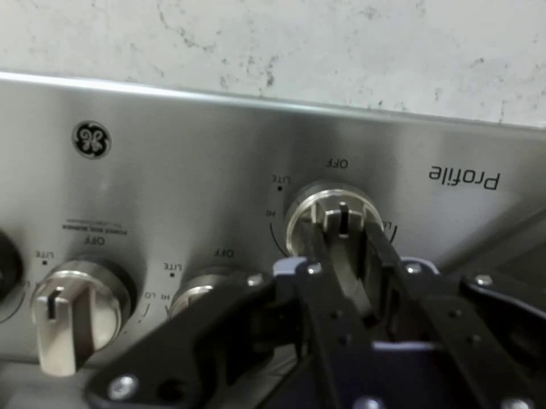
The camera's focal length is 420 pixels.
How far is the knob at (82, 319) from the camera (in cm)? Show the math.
Real span ≈ 4.1 cm
Endpoints: (46, 277), (105, 346)
Apparent span = √((105 - 46)² + (346 - 277)²) = 91 px
Depth = focal length · real span / apparent span = 420 · 4.1 / 91 = 18.9 cm
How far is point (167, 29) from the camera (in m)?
0.177
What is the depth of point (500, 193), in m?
0.190
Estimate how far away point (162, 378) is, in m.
0.084
